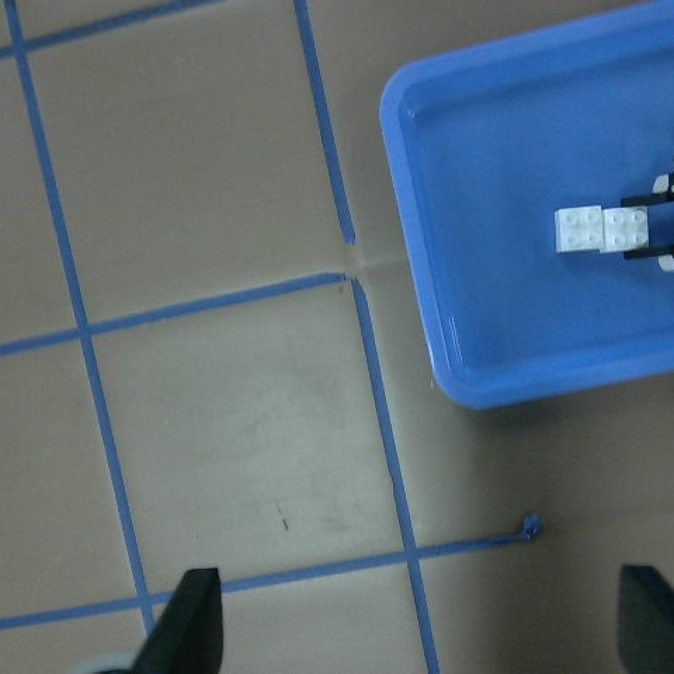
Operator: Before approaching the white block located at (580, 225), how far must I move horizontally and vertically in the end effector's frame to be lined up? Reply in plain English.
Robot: Go 0.15 m right and 0.11 m up.
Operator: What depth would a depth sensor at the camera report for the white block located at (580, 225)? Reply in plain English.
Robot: That's 0.50 m.
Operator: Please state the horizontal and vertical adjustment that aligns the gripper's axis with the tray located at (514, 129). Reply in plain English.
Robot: You'd go 0.10 m right and 0.19 m up.
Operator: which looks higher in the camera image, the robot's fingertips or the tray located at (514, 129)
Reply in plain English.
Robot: In the camera image, the tray located at (514, 129) appears higher than the robot's fingertips.
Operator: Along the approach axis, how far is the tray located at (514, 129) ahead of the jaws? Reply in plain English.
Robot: Close to 0.38 m.
